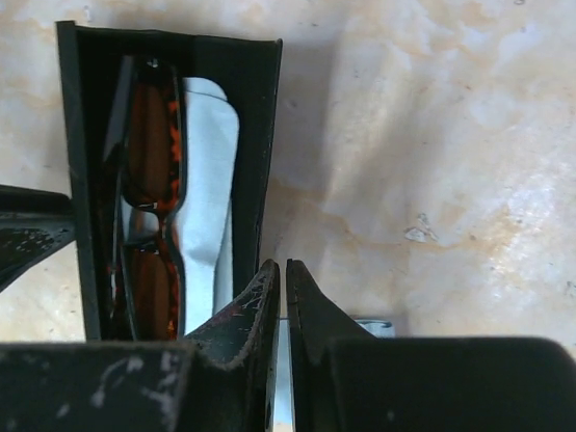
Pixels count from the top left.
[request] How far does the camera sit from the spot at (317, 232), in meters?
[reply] Depth: 0.169 m.
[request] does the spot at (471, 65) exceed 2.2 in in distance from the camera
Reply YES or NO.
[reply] YES
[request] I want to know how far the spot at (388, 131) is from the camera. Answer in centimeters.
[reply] The depth is 14.7 cm.
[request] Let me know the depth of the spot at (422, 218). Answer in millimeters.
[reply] Depth: 152 mm.
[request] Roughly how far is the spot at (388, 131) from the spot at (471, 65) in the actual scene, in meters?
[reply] It comes to 0.034 m.
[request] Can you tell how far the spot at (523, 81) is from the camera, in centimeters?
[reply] 12.8 cm, roughly.
